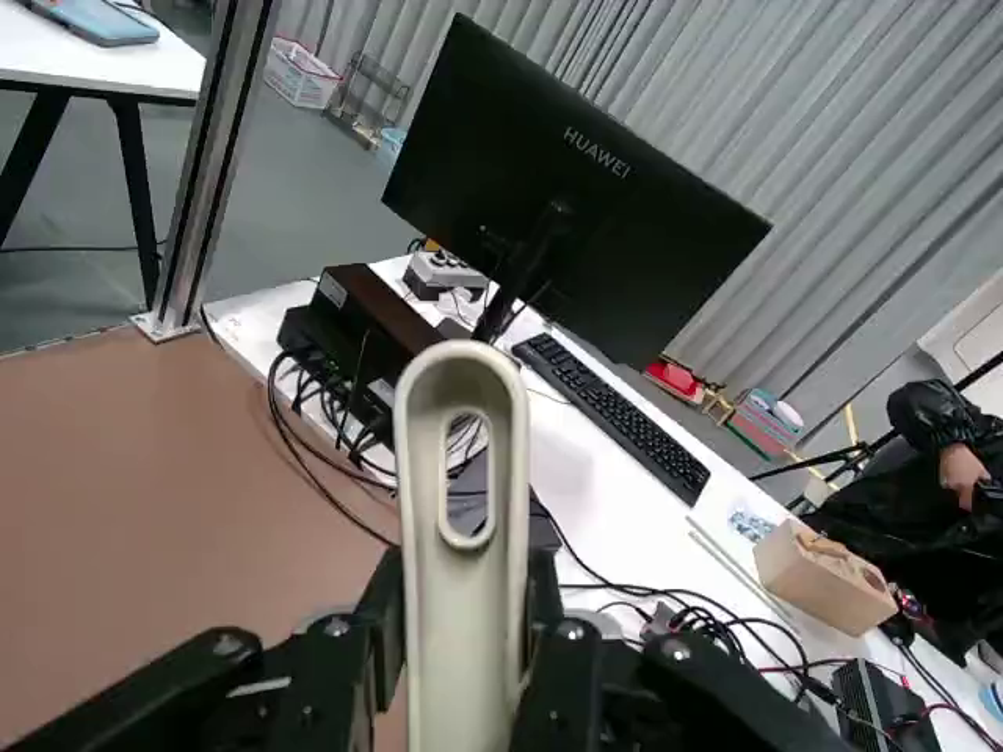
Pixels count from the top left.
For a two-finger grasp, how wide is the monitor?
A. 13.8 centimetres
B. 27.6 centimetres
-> B. 27.6 centimetres
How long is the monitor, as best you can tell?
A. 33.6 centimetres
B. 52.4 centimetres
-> B. 52.4 centimetres
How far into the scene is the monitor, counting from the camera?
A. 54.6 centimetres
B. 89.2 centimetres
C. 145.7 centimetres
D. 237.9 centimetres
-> B. 89.2 centimetres
